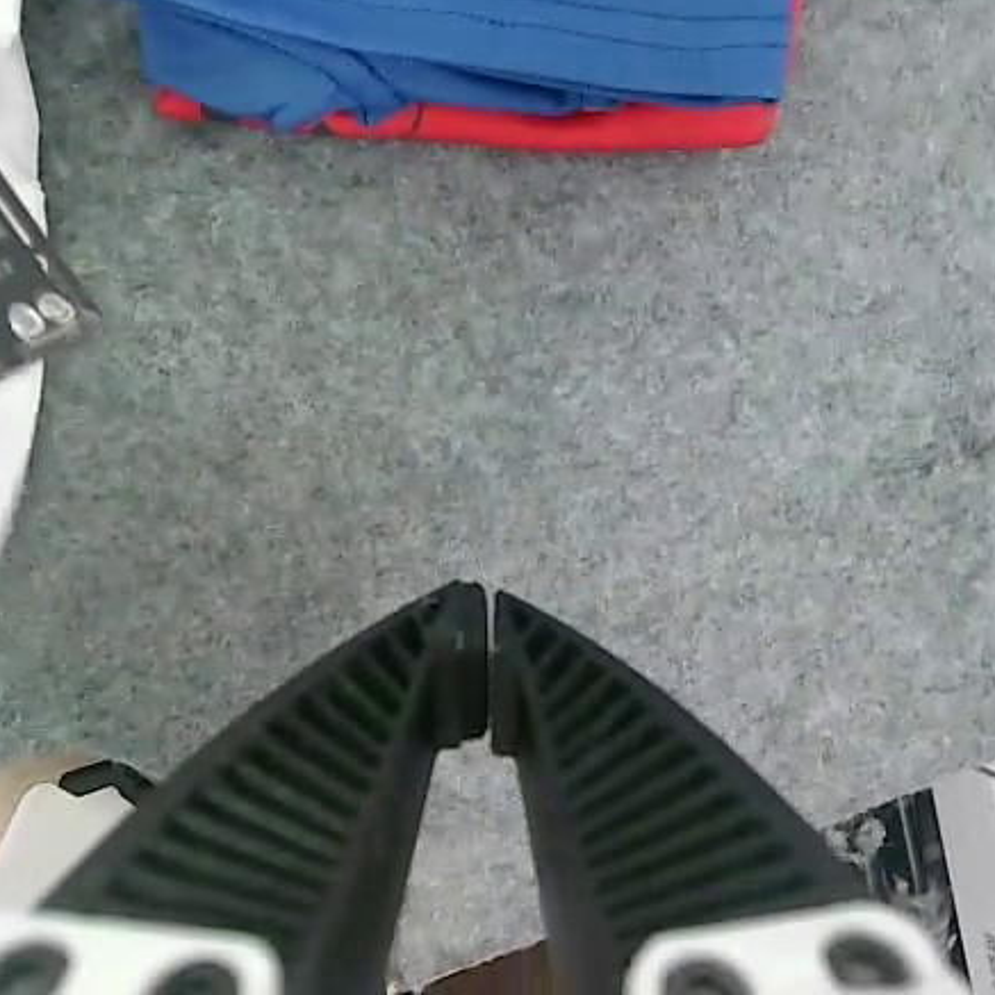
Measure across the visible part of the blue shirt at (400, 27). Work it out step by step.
True size ~ 14.5 cm
Edges: (142, 27), (798, 27)
Size in pixels = 798 - 142 = 656 px
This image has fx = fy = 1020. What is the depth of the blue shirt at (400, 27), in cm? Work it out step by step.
Depth = focal length * true size / size in pixels = 1020 * 14.5 / 656 = 22.5 cm
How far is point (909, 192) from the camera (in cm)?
29.9
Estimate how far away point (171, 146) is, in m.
0.244
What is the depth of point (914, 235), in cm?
30.1
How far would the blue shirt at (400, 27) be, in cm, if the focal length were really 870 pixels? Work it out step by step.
Depth = focal length * true size / size in pixels = 870 * 14.5 / 656 = 19.2 cm
